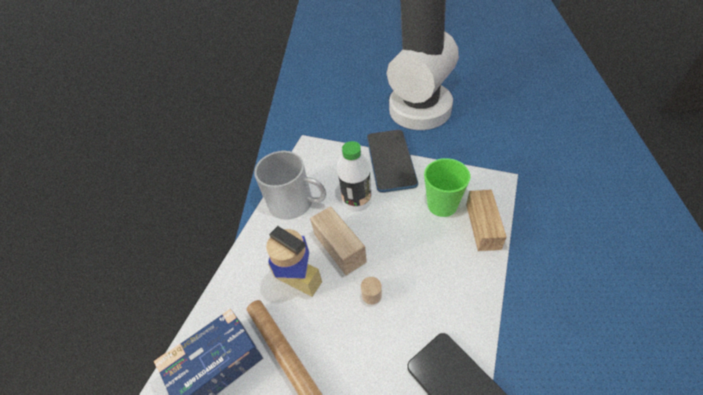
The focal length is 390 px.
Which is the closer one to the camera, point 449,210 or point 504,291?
point 504,291

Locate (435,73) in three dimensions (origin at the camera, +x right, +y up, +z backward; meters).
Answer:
(0.151, 0.225, -0.702)

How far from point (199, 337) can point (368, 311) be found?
23.1cm

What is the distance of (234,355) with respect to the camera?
0.492 metres

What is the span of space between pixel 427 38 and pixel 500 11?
56.0 cm

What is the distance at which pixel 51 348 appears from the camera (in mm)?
1395

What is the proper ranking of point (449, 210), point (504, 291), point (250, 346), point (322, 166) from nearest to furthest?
point (250, 346) < point (504, 291) < point (449, 210) < point (322, 166)

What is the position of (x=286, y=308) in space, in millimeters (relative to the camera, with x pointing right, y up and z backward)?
(-96, -165, -578)

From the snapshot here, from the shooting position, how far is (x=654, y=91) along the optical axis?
6.601ft

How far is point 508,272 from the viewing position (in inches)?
23.08

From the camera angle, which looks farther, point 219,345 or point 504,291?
point 504,291

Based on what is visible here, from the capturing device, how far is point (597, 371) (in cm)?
49.0

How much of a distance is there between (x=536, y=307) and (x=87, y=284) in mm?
1665

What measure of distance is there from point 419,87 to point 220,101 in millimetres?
1820

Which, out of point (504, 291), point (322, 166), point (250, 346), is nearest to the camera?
point (250, 346)

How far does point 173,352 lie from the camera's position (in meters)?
0.501

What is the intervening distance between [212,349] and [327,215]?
24.9cm

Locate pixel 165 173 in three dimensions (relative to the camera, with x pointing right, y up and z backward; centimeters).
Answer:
(-91.9, 11.8, -192.4)

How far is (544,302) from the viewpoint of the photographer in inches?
21.71

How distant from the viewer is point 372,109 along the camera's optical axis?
2.829 feet

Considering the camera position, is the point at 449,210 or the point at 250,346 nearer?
the point at 250,346

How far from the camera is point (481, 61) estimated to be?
0.945 m

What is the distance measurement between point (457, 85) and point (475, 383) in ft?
2.116
